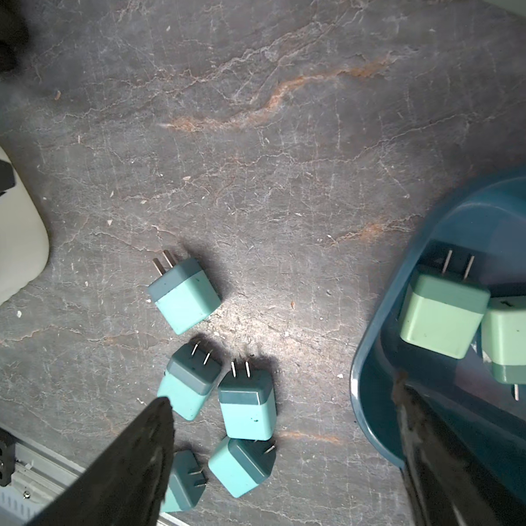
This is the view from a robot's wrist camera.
**Question:** With the camera turned upside down around its lens axis, which side of the pale green squarish plastic plug located at (x=443, y=307) would the light blue plug located at (x=242, y=461) be on, left or right?
**Answer:** Right

**Question:** A curtain drawn across the picture starting from the left side would cover which first, the pale green squarish plastic plug located at (x=443, y=307) or the light blue plug located at (x=242, y=461)?
**Answer:** The light blue plug

